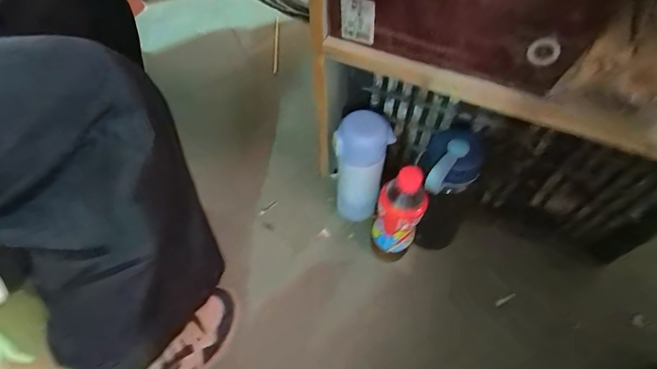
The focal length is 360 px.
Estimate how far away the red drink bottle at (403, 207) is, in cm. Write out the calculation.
Opposite edges: (411, 165), (389, 261)
Real size ≈ 13.8 cm
Apparent size = sqrt((411 - 389)^2 + (261 - 165)^2) = 98 px
Distance = focal length * real size / apparent size = 360 * 13.8 / 98 = 50.7 cm
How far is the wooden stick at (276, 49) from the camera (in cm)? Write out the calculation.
Opposite edges: (277, 17), (275, 74)
Real size ≈ 14.8 cm
Apparent size = sqrt((277 - 275)^2 + (74 - 17)^2) = 57 px
Distance = focal length * real size / apparent size = 360 * 14.8 / 57 = 93.5 cm
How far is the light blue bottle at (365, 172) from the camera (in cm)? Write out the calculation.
Opposite edges: (372, 110), (340, 215)
Real size ≈ 17.6 cm
Apparent size = sqrt((372 - 340)^2 + (215 - 110)^2) = 110 px
Distance = focal length * real size / apparent size = 360 * 17.6 / 110 = 57.6 cm
